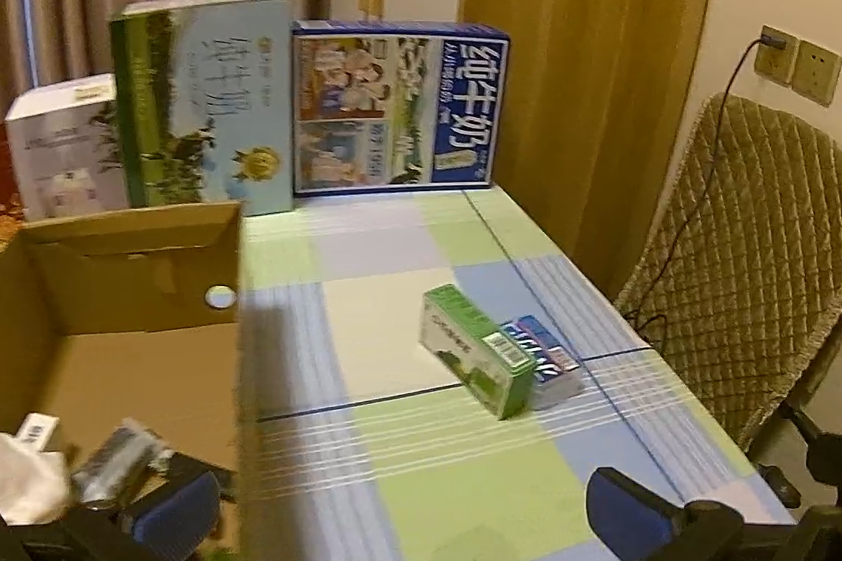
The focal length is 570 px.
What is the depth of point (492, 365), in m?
0.439
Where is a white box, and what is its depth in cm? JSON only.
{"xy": [64, 151], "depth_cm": 53.2}
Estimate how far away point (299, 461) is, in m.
0.409
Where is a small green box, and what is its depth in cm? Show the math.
Position in the image: (479, 351)
Edges: (423, 301), (527, 400)
Size in pixels = √((527 - 423)² + (400 - 301)²) = 144 px
Physical size ≈ 12.3 cm
Distance from the camera = focal length · physical size / size in pixels = 570 · 12.3 / 144 = 48.7 cm
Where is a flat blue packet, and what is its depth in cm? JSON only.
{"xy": [545, 359], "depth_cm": 47.1}
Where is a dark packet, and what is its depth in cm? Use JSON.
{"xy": [117, 460], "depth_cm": 36.0}
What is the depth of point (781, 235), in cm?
73.6
